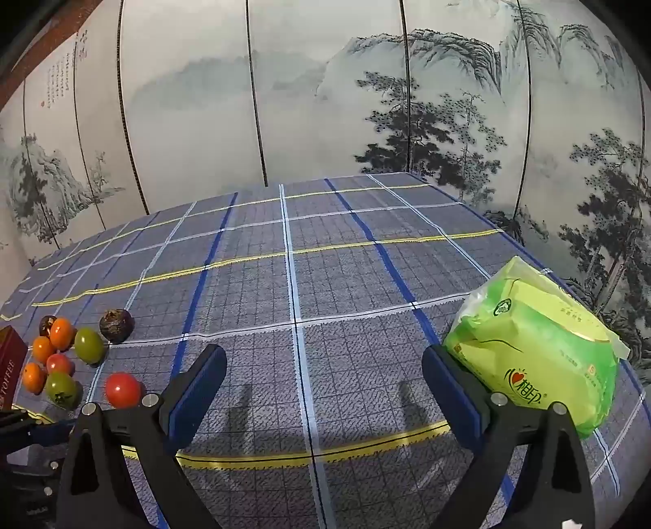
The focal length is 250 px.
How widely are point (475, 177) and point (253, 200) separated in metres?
0.77

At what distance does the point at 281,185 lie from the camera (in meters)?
0.54

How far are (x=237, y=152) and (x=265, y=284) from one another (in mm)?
700

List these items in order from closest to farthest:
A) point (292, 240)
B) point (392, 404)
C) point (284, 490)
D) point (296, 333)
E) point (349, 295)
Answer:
point (284, 490), point (392, 404), point (296, 333), point (349, 295), point (292, 240)

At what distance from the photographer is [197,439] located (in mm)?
123

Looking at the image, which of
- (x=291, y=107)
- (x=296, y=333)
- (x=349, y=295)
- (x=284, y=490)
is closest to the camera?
(x=284, y=490)

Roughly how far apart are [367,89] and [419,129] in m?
0.21

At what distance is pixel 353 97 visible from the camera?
0.63 meters

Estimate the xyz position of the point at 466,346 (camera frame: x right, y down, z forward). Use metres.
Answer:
(0.097, 0.048, 0.145)

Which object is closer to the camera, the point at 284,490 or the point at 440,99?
the point at 284,490

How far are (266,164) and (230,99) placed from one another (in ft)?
0.90

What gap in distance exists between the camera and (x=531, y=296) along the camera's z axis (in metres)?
0.12

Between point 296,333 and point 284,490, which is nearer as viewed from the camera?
point 284,490

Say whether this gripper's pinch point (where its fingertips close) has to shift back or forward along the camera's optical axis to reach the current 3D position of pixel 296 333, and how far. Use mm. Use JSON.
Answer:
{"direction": "forward", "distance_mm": 68}

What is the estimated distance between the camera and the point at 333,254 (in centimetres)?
28.5

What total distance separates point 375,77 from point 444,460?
0.87 m

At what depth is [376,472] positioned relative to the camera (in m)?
0.11

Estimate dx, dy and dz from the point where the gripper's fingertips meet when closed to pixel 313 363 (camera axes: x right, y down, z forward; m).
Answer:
(-0.008, 0.026, 0.043)

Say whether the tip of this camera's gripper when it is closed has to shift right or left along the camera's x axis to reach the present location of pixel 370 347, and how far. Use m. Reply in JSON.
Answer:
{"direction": "right", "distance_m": 0.034}

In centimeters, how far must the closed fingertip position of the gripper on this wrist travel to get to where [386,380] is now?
5.9

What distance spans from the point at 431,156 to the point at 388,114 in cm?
20.3

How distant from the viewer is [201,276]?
0.896ft

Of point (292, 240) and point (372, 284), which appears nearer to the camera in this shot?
point (372, 284)

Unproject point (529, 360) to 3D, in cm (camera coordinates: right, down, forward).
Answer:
(11.8, 4.8, 10.1)

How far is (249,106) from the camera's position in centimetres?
65.8

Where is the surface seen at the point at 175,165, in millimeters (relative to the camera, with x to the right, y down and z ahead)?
(-531, -396, 717)

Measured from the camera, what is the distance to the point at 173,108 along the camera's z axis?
591mm
